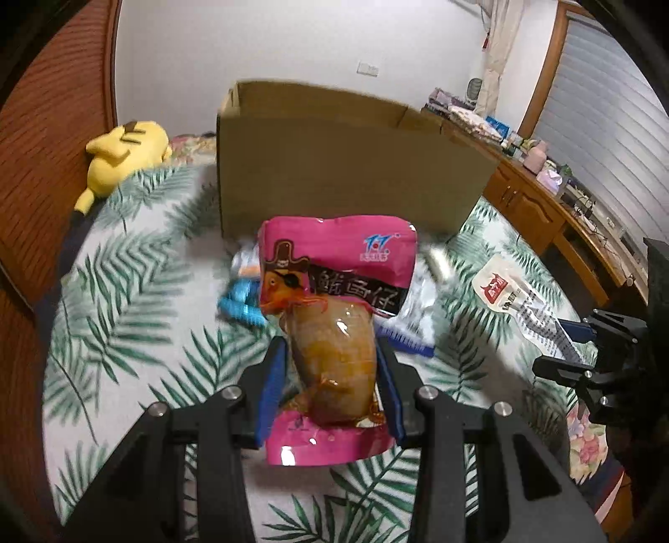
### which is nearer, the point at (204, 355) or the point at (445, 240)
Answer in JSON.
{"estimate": "point at (204, 355)"}

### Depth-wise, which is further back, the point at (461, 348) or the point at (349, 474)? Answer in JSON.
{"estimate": "point at (461, 348)"}

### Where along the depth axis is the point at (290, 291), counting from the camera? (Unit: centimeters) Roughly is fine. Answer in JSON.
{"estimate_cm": 11}

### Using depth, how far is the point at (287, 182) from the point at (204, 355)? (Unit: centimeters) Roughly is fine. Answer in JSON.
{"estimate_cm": 15}

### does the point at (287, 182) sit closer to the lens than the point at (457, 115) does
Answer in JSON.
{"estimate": true}

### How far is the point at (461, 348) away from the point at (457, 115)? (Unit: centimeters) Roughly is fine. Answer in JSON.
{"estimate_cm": 194}

